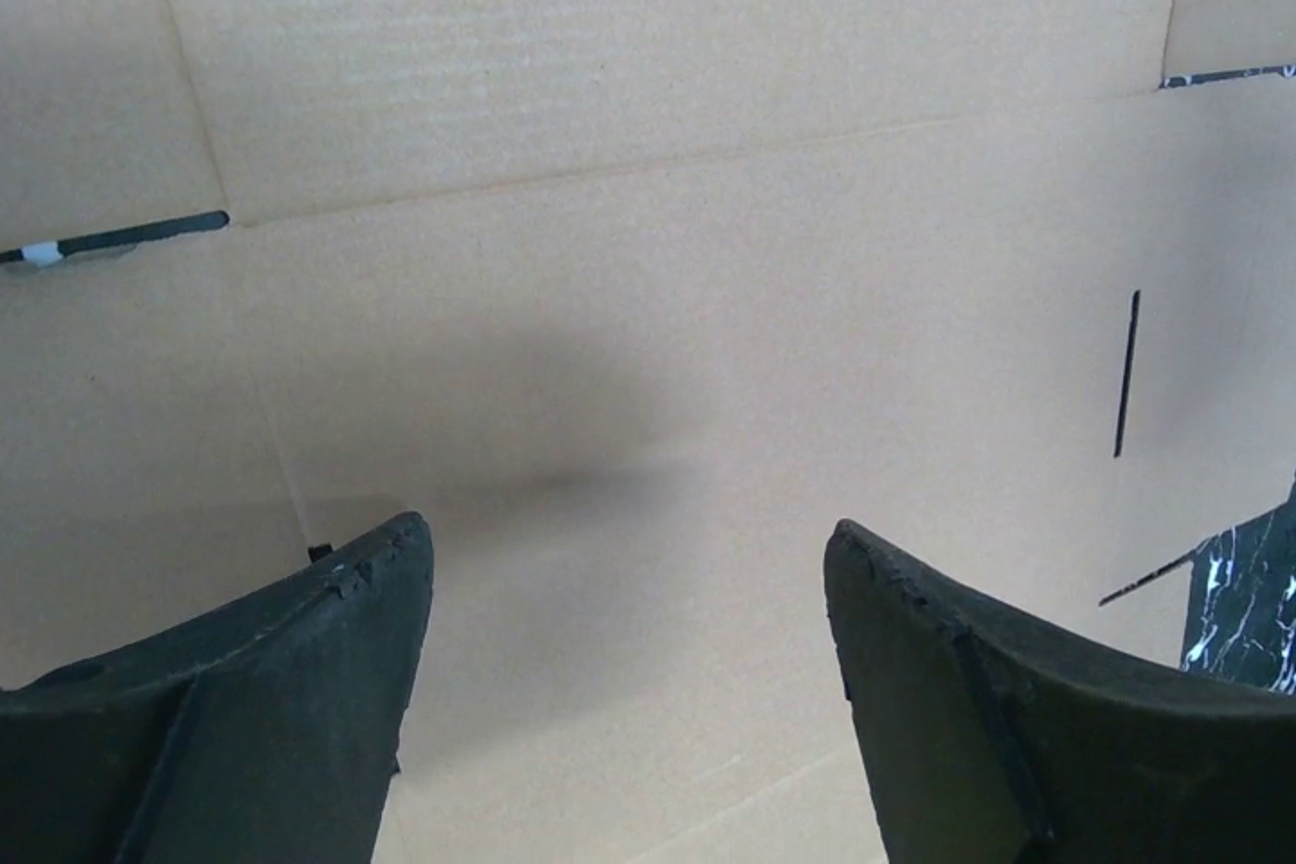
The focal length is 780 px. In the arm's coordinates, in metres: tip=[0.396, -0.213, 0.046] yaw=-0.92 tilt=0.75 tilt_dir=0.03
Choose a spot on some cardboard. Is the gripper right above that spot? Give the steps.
Cardboard: pixel (44, 121)
Where the gripper would land: (569, 490)
Gap right in the image: about -0.083 m
Gap up in the image: about 0.072 m
Image right, in the arm's axes = (cos(yaw), sin(yaw)) = (cos(-0.92), sin(-0.92)) = (0.606, -0.796)
Image up, in the arm's axes = (-sin(yaw), cos(yaw)) = (0.796, 0.606)
Move = gap right * image right + gap up * image up = -0.083 * (0.606, -0.796) + 0.072 * (0.796, 0.606) = (0.007, 0.110) m
New position = tip + move = (0.396, -0.213) + (0.007, 0.110) = (0.403, -0.103) m
Length of the move = sqrt(0.007^2 + 0.110^2) = 0.110 m
Lined up (within 0.02 m)? 0.110 >= 0.02, so no
